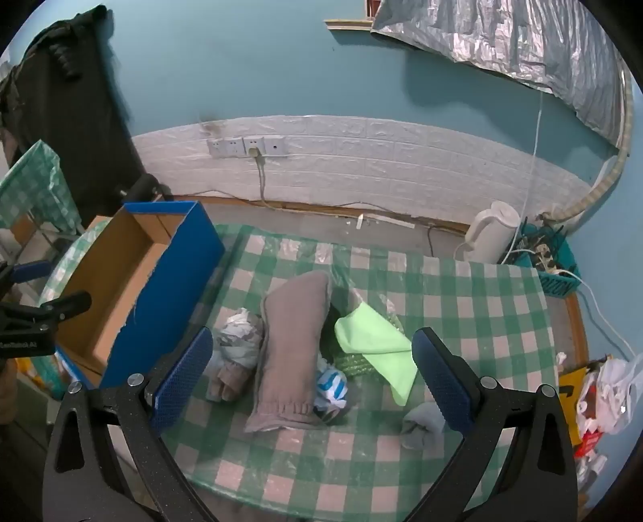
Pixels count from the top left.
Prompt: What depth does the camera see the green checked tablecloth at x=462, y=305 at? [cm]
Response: 33.9 centimetres

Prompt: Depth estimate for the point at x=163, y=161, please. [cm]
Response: 98.9 centimetres

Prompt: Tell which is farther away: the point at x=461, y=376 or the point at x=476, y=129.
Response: the point at x=476, y=129

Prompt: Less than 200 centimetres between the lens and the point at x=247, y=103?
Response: yep

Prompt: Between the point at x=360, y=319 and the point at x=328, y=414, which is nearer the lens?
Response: the point at x=328, y=414

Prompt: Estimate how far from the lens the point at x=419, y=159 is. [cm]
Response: 73.4 centimetres

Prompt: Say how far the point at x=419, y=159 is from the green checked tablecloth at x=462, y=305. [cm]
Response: 58.5 centimetres

